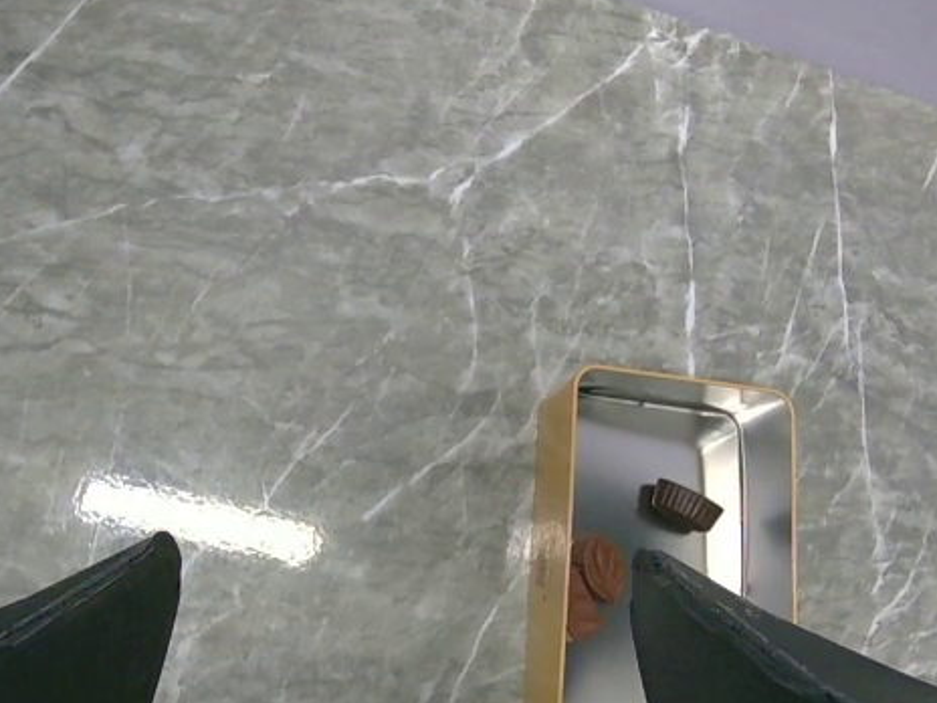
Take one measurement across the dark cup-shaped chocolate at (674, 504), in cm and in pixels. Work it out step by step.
True size ≈ 3.7 cm
Endpoints: (649, 492), (714, 524)
Size in pixels = √((714 - 649)² + (524 - 492)²) = 72 px
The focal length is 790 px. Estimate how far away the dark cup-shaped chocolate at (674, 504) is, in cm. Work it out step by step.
Depth = focal length · true size / size in pixels = 790 · 3.7 / 72 = 40.6 cm
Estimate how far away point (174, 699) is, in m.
0.359
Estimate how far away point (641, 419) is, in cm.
42.4
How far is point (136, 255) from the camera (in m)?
0.389
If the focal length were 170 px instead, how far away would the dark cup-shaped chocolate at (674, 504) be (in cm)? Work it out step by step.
Depth = focal length · true size / size in pixels = 170 · 3.7 / 72 = 8.7 cm
